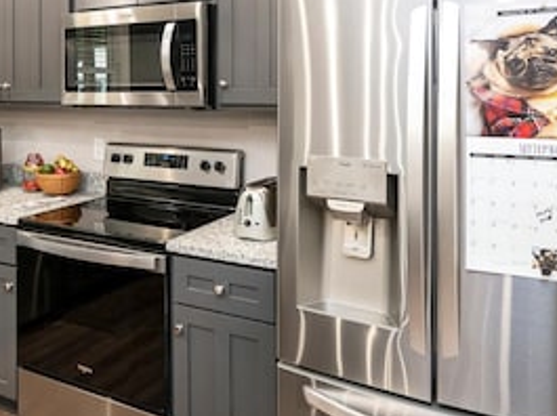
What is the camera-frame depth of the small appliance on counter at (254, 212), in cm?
206.1
